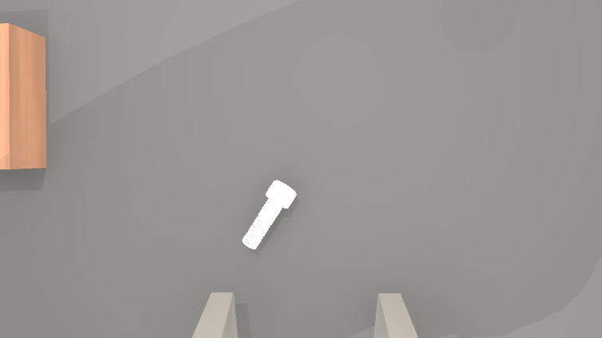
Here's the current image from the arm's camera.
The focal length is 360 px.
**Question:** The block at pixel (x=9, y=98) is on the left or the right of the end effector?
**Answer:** left

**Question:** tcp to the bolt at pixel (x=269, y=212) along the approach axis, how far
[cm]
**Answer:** 1.6 centimeters

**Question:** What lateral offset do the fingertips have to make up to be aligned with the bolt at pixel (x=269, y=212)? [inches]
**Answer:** left by 0.5 inches

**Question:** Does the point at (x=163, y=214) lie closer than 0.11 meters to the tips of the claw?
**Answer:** yes

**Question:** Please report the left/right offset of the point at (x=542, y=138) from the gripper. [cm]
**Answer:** right by 8.1 centimeters

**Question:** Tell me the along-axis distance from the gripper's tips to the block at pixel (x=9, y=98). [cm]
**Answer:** 3.2 centimeters

